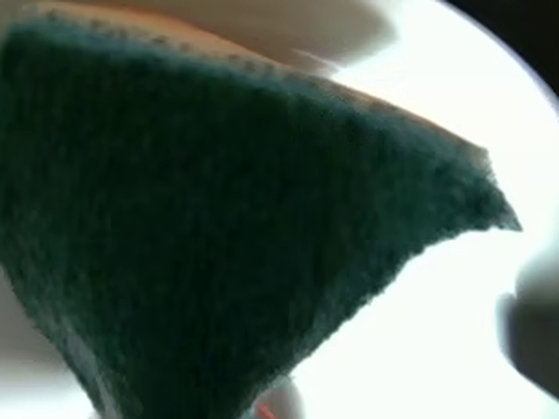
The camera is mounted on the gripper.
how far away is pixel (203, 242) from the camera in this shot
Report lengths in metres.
0.07 m.
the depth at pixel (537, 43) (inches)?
5 in.
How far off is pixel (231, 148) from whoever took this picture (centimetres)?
7 cm.
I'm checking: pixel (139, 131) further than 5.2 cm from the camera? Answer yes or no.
Yes.
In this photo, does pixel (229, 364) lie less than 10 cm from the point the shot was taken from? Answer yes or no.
Yes.
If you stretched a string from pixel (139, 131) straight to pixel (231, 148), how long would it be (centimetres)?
1 cm.
